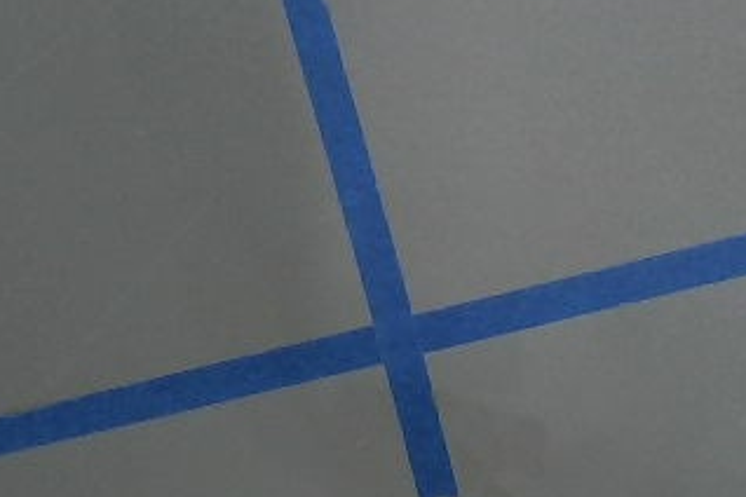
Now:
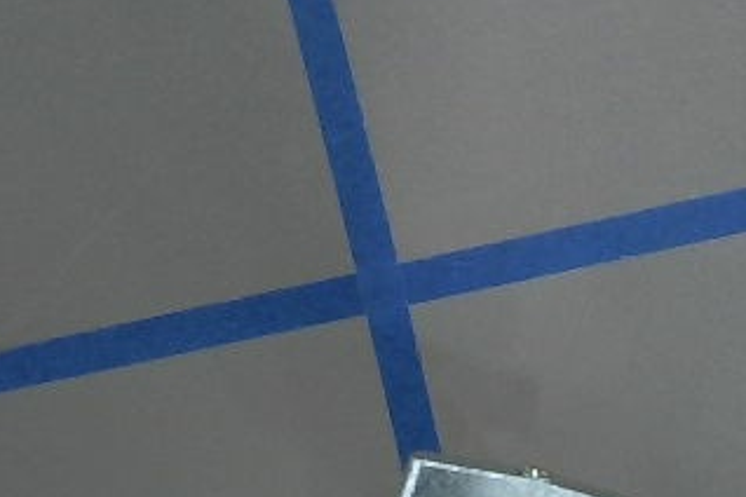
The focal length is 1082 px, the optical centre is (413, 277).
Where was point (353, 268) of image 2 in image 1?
[370, 321]
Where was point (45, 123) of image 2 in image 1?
[78, 193]
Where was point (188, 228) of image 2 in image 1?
[215, 288]
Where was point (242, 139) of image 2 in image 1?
[264, 204]
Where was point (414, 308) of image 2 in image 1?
[428, 356]
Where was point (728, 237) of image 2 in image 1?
[720, 283]
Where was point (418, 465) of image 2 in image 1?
out of view
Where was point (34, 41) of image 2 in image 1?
[65, 117]
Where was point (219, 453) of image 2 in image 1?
out of view
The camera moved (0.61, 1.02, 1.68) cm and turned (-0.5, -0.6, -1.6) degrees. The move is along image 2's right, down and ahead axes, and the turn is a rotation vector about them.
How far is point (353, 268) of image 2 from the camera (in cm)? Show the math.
Same point in image 1: (370, 321)
Lens distortion: small
Without the rotation = (370, 321) rotated by (0.5, 0.6, 1.6) degrees = (380, 310)
Disparity in y = 310 - 268 = 42 px
Pixels from centre = 310 - 277 = 33 px
Depth = (focal length · move down - pixels from centre · move ahead) / disparity = (1082 · 1.02 - 33 · 1.68) / 42 = (1103.64 - 55.44) / 42 = 1048.2 / 42 = 25.0 cm
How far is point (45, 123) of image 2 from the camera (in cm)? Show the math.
Same point in image 1: (78, 193)
Lens distortion: small
Without the rotation = (78, 193) rotated by (0.5, 0.6, 1.6) degrees = (93, 175)
Disparity in y = 175 - 123 = 52 px
Pixels from centre = 175 - 277 = -102 px
Depth = (focal length · move down - pixels from centre · move ahead) / disparity = (1082 · 1.02 - (-102) · 1.68) / 52 = (1103.64 - (-171.36)) / 52 = 1275 / 52 = 24.5 cm
